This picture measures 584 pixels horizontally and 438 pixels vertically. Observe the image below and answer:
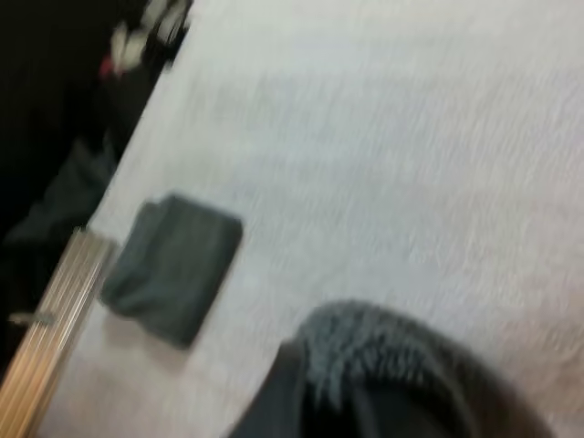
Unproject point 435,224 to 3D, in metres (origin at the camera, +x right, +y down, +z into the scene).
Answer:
(0.123, -0.002, 0.500)

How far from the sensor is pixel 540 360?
0.424 meters

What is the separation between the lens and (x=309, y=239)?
0.560 metres

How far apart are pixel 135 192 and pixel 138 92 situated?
170 mm

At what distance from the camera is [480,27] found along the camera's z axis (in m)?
0.545

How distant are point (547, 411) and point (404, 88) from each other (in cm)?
32.6

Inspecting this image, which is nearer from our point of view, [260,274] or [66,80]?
[260,274]

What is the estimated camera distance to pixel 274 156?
0.620m

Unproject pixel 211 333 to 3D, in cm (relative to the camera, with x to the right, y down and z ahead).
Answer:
(-9.1, 11.1, 58.1)

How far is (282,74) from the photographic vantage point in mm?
654

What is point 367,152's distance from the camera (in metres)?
0.561

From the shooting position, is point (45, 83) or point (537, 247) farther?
point (45, 83)

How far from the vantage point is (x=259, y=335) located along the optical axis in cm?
55.2

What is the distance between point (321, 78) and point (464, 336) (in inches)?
12.80

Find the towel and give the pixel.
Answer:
[383, 373]

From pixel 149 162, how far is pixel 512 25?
44.9 centimetres

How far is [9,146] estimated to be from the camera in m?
0.868

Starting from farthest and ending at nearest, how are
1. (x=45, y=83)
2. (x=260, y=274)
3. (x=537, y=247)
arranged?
(x=45, y=83) → (x=260, y=274) → (x=537, y=247)
